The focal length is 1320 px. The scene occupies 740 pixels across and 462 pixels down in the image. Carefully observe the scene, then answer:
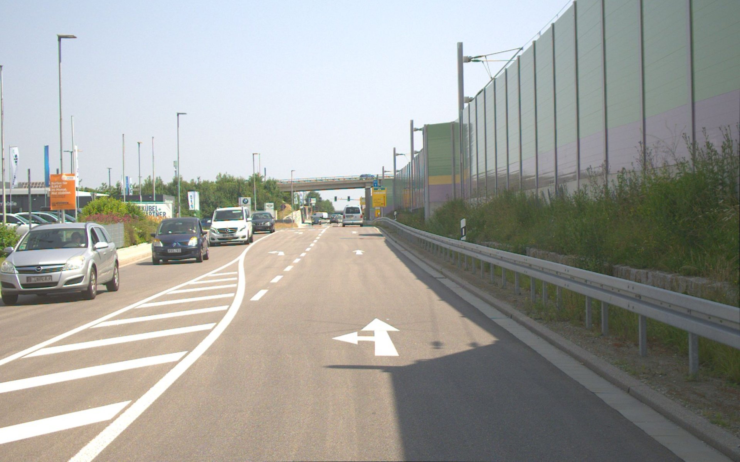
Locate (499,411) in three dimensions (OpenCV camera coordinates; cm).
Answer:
(101, 141, 1009)

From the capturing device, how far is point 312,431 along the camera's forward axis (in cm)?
925

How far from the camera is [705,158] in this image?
22462mm

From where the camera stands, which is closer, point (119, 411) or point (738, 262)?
point (119, 411)

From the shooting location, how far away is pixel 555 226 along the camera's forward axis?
105 feet

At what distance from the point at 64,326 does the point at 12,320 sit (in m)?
1.89

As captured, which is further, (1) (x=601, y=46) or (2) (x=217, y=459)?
(1) (x=601, y=46)

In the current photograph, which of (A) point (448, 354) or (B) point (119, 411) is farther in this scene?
(A) point (448, 354)

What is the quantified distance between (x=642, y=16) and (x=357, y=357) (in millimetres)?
15602

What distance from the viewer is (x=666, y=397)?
10563 millimetres

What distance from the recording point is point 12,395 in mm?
11246

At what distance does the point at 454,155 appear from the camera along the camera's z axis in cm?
7670

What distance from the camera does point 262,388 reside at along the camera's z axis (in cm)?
1132

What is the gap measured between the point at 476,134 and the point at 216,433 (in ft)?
194

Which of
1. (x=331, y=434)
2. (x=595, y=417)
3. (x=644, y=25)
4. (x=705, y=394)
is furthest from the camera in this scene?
(x=644, y=25)

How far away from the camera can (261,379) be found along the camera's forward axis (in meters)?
12.0

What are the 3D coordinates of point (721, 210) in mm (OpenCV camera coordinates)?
(4963, -222, 18502)

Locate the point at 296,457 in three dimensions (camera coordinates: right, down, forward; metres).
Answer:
(-0.45, 1.44, 8.24)

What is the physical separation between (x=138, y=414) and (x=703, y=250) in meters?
10.6

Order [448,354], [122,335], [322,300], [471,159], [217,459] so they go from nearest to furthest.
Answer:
[217,459] → [448,354] → [122,335] → [322,300] → [471,159]

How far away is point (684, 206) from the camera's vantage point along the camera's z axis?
66.0ft

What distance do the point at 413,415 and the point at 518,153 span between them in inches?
1545

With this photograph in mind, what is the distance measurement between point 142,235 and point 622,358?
162ft
